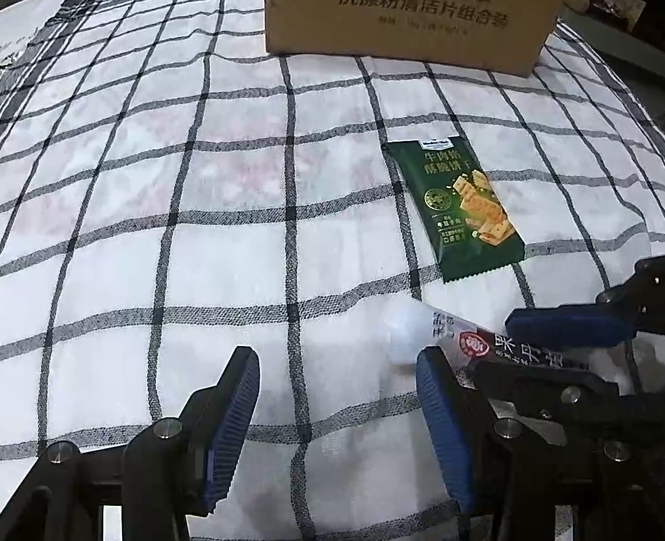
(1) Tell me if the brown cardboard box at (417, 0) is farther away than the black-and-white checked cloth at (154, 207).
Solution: Yes
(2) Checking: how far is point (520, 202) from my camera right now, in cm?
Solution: 20.8
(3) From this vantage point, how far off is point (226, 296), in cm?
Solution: 16.6
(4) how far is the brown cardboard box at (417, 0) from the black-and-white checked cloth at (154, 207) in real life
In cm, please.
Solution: 22.7
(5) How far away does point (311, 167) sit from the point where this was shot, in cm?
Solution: 20.7
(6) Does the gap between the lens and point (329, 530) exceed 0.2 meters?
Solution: No
